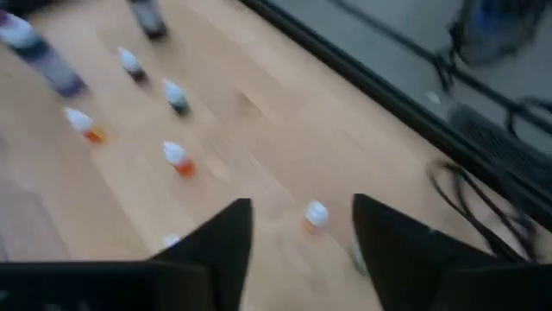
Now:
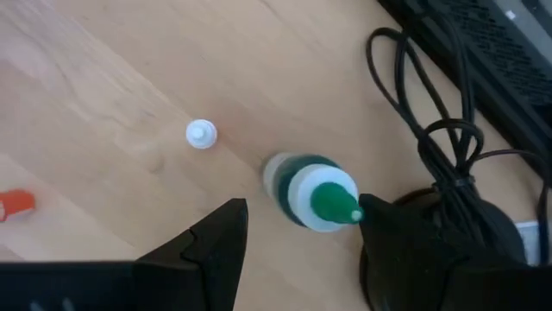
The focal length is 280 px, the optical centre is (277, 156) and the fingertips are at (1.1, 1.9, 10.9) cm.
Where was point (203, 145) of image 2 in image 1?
[317, 224]
